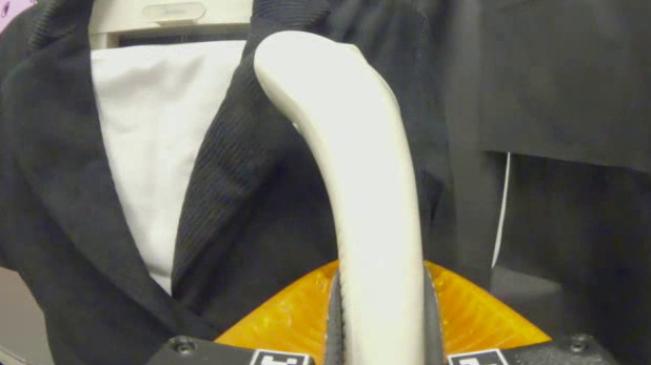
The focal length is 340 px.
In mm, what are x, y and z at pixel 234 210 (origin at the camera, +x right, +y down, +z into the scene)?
(-53, 20, 191)

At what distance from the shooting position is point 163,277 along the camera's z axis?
0.636 ft

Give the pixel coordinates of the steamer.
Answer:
[357,167]

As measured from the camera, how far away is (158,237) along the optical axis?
0.195 meters

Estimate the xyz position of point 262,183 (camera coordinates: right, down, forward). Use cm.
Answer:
(-3.7, 0.1, 19.7)

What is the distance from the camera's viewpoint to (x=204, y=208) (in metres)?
0.185

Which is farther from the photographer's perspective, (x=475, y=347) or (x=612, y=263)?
(x=612, y=263)

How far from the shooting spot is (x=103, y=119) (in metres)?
0.183

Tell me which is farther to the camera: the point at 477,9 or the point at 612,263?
the point at 477,9

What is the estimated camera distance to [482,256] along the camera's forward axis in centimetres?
84.9

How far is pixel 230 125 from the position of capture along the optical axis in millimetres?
182

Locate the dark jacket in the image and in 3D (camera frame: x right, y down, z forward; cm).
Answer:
(253,188), at (-4.1, 0.5, 19.1)

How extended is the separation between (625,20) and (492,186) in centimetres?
57.4

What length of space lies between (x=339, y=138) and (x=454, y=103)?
741 millimetres

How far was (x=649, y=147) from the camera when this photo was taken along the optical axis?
12.65 inches

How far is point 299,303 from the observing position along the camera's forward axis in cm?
11.5

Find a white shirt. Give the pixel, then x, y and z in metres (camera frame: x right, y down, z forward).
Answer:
[157,136], at (-0.107, -0.028, 0.193)

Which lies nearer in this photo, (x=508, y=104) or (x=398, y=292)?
(x=398, y=292)

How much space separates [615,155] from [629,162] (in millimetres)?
30

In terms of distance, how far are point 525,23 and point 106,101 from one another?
0.697m
